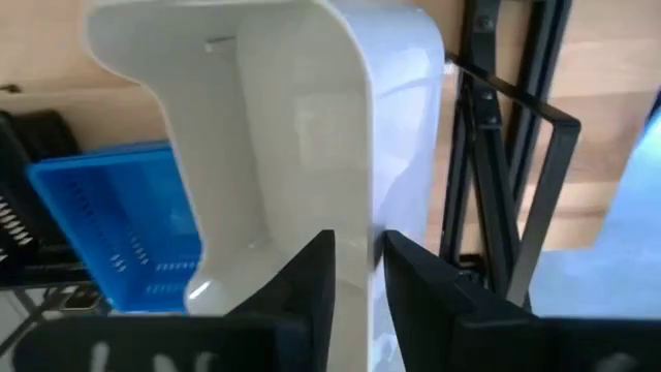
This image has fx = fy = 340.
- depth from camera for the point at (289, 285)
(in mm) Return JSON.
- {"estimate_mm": 66}
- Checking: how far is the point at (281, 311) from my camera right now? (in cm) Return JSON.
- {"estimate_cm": 5.7}
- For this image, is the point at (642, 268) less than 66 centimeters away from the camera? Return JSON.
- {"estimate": false}
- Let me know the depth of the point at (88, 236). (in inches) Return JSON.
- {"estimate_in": 12.3}
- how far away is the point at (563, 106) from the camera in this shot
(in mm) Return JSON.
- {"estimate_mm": 314}
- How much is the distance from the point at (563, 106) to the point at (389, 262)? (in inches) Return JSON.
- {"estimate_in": 12.4}
